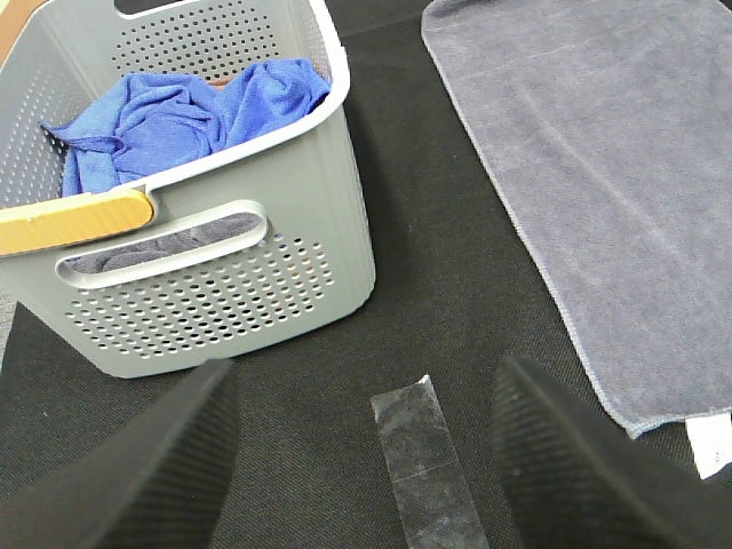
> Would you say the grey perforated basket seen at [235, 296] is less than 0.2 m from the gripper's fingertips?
no
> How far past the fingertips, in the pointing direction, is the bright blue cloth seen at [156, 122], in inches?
16.1 in
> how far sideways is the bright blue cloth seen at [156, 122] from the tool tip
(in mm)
177 mm left
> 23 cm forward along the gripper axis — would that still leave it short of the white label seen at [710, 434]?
no
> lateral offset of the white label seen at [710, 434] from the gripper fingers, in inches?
8.1 in right
